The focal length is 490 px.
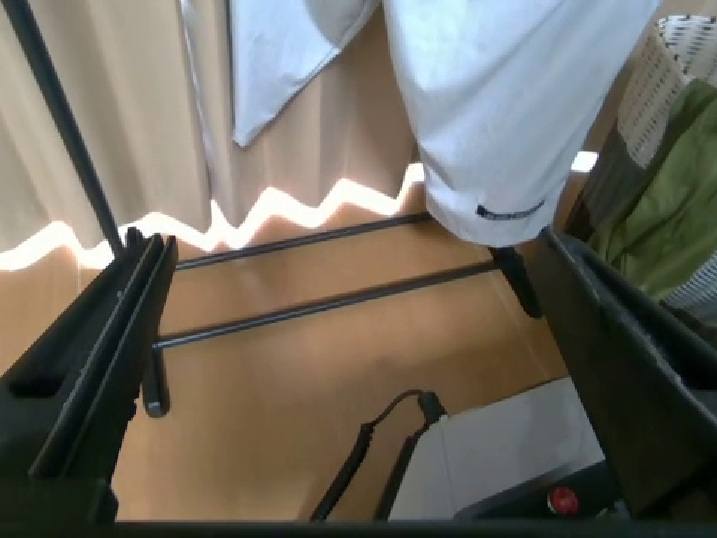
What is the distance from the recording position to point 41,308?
865 mm

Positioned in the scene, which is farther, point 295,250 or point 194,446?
point 295,250

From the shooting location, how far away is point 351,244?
3.448ft

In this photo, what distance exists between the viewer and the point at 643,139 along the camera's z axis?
0.804 m

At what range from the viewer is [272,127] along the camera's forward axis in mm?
856

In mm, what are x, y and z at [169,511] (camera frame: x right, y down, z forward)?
(-293, 375, 720)

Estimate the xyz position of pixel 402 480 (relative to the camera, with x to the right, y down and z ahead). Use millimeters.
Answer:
(48, 240, 555)

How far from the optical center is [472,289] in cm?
103.0

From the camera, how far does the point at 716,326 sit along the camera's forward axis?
0.837 m

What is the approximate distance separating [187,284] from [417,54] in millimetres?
615

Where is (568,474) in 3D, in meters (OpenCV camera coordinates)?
(0.241, 0.238, 0.581)

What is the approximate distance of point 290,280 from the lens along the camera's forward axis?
0.981 meters

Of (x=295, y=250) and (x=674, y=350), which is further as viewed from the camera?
(x=295, y=250)

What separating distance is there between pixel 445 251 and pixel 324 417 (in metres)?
0.452

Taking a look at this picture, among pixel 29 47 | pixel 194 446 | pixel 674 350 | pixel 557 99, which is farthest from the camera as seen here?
pixel 194 446

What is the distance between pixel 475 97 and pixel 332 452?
0.584 metres

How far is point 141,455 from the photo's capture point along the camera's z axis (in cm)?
76.0

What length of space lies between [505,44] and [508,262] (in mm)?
592

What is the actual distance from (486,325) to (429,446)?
0.451 metres

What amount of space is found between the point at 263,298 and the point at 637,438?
87.6 centimetres

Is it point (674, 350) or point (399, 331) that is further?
point (399, 331)

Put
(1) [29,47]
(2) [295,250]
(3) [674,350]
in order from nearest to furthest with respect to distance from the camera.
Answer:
(3) [674,350] < (1) [29,47] < (2) [295,250]

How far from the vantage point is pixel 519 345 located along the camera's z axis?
96.9 cm
